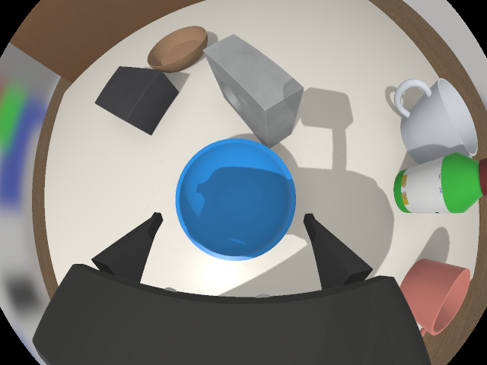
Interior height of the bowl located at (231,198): 3.1 cm
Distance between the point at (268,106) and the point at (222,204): 11.4 cm
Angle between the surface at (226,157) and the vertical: 42 deg
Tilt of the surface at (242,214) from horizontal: 0 deg
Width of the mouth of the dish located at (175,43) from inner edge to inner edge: 10.6 cm
